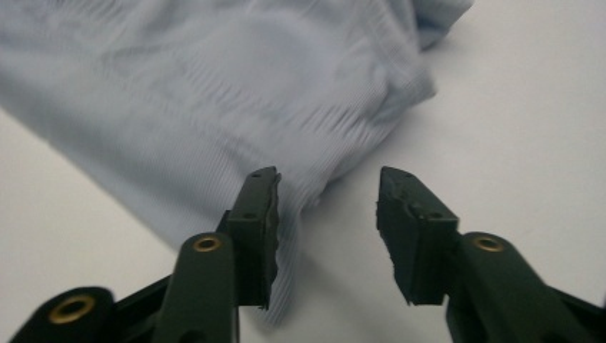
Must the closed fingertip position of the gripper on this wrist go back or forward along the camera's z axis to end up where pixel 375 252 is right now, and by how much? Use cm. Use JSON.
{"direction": "forward", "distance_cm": 3.0}

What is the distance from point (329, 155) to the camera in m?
0.137

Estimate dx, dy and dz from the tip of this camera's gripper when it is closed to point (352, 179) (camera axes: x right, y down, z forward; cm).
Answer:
(1.8, -0.2, 5.2)

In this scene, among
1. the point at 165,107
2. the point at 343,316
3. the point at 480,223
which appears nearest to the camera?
the point at 343,316

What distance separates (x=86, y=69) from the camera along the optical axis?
192mm

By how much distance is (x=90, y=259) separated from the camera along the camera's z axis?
0.141m

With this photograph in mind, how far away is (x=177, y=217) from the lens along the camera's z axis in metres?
0.143

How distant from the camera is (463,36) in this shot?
23.8cm

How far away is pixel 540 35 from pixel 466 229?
0.629 feet

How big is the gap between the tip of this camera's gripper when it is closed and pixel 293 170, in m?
0.023

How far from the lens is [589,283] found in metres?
0.133

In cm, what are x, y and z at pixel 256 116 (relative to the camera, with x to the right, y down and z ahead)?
(-2.5, -3.0, 16.8)

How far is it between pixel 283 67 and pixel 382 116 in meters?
0.069

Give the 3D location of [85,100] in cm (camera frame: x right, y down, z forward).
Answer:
(-12.5, -4.1, 17.7)

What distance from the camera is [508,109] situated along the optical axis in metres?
0.193

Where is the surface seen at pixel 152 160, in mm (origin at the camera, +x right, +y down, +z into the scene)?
(-74, -5, 153)

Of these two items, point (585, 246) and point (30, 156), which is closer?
point (585, 246)

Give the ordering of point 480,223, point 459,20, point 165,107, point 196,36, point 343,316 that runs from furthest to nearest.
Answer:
point 459,20
point 196,36
point 165,107
point 480,223
point 343,316

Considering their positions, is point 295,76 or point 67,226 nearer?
point 67,226

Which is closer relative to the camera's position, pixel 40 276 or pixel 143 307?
pixel 143 307

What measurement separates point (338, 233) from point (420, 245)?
0.077 meters

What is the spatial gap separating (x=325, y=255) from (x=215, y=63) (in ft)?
0.438

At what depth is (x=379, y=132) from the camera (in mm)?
162

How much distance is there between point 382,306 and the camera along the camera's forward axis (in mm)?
129

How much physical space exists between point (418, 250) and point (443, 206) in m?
0.013

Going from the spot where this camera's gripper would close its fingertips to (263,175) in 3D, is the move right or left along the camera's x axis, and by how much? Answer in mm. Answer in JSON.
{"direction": "left", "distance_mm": 21}

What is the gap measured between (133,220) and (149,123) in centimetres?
5.2
